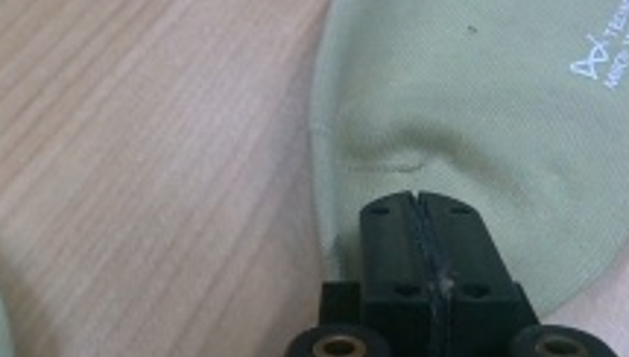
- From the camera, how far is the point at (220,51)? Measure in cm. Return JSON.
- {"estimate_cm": 13.7}
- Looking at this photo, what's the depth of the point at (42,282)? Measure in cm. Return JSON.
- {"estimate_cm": 11.2}
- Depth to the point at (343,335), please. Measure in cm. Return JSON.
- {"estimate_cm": 7.2}
